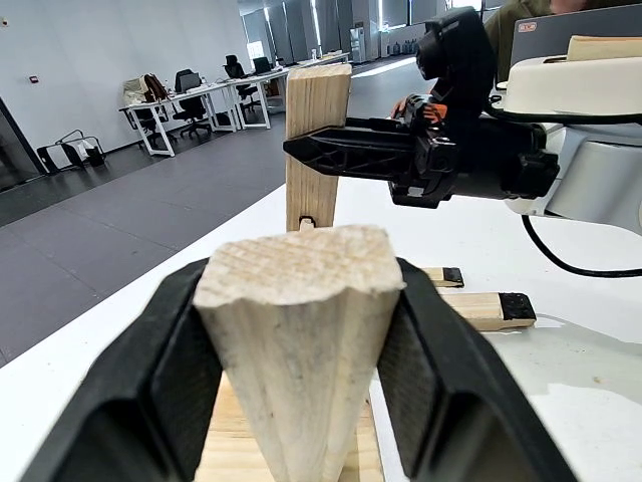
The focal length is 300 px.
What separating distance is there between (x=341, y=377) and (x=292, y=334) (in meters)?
0.022

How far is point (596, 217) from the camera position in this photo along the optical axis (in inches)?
7.16

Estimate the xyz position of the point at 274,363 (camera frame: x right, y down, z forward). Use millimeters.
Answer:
(-11, 26, 72)

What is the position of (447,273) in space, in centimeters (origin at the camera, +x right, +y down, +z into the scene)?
(15.6, 2.3, 36.8)

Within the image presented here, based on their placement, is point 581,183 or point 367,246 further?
point 581,183

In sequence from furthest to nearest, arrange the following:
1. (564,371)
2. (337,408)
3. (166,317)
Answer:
(564,371), (337,408), (166,317)

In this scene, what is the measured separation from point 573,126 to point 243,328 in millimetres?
210

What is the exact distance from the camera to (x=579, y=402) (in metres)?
0.231

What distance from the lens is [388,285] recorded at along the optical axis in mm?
65

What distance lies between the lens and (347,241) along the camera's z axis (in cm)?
7.7

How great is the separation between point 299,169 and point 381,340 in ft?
0.519

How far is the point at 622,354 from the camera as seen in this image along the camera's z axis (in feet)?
0.837

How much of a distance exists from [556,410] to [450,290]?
0.479 feet

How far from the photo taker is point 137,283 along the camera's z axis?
0.479 metres

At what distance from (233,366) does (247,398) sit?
0.015 meters

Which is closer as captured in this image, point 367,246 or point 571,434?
point 367,246

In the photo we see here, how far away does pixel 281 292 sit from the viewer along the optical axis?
6.3cm

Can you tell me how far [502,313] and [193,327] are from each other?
0.994 ft

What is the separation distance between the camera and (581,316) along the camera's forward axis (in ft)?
0.961

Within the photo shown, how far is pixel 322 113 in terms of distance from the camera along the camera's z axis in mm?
177

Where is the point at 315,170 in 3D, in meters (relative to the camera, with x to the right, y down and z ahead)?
(-0.003, -0.057, 0.205)

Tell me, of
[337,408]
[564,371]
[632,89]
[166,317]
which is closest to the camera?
[166,317]

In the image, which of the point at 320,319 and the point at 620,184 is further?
the point at 620,184
